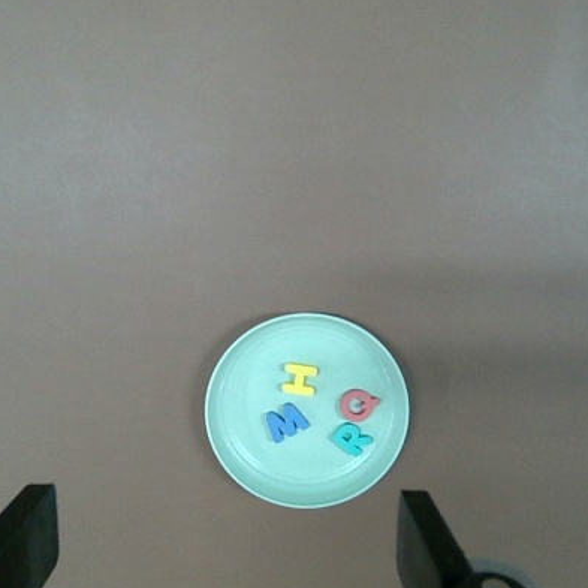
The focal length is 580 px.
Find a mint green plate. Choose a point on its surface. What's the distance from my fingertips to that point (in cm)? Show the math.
Where the fingertips would meet: pixel (228, 518), depth ≈ 16.4 cm
Mint green plate: pixel (301, 472), depth ≈ 59.5 cm
Ahead = object depth − fingertip depth = 59.5 − 16.4 = 43.1 cm
Right of the fingertips ≈ 4.8 cm
Down from the fingertips ≈ 11.5 cm
Distance = √(ahead² + right² + down²) = √(43.1² + 4.8² + 11.5²) = 44.9 cm
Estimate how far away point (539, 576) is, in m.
0.616
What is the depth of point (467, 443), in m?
0.596
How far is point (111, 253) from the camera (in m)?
0.569
